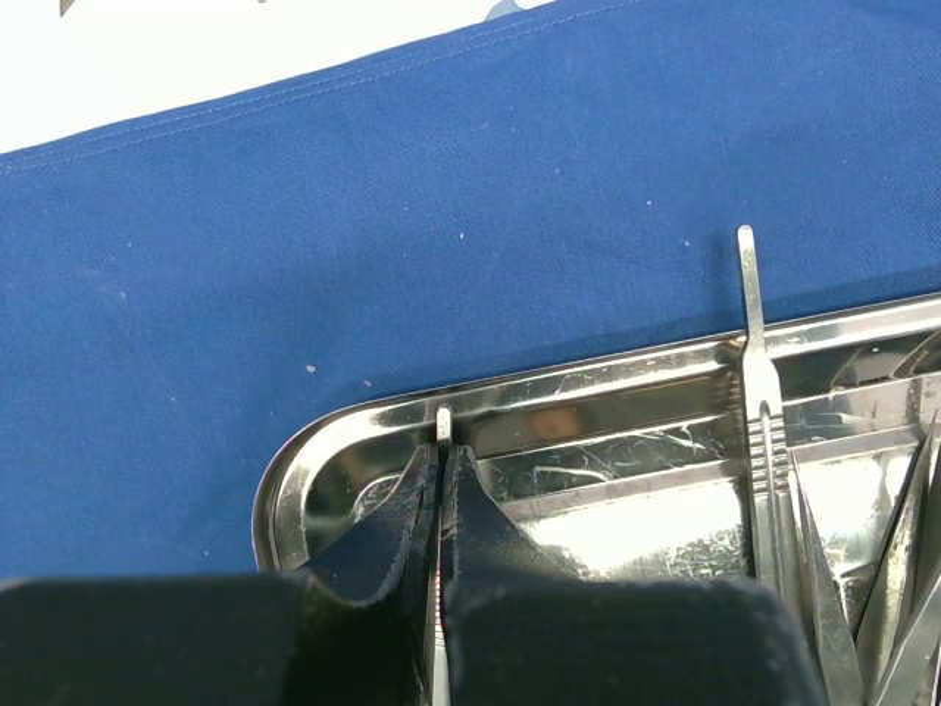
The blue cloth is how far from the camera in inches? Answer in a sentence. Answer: The camera is separated from the blue cloth by 5.8 inches.
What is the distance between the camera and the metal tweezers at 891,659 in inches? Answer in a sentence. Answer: The camera is separated from the metal tweezers at 891,659 by 5.9 inches.
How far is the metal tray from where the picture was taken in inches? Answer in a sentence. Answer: The metal tray is at a depth of 5.8 inches.
